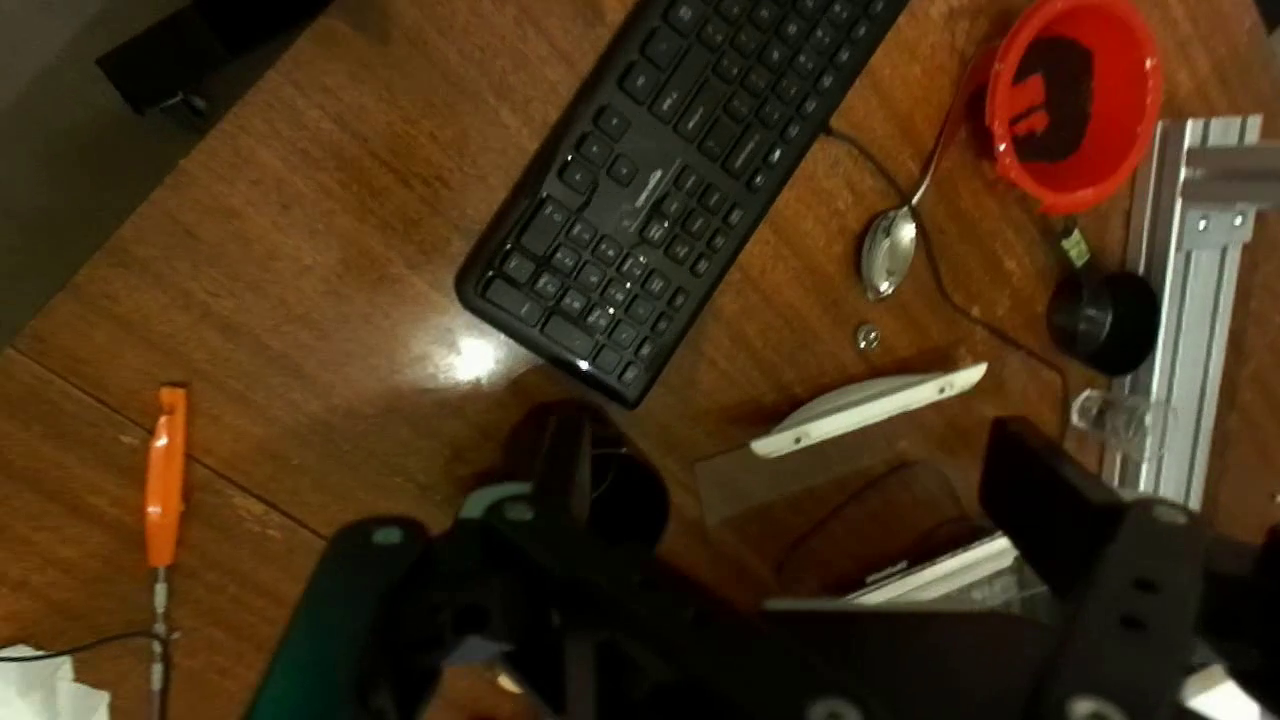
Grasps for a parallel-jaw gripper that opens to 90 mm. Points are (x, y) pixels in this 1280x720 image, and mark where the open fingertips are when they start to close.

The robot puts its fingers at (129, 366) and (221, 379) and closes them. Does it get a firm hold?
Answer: No

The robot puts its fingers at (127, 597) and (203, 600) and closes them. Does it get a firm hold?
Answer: No

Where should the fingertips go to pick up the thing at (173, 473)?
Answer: [[128, 502], [207, 503]]

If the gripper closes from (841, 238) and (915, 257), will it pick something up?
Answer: Yes

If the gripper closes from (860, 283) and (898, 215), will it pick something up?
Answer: No

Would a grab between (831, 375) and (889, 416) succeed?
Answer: Yes

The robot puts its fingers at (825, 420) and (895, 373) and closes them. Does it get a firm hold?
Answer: No

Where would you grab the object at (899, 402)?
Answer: [[826, 371], [834, 439]]

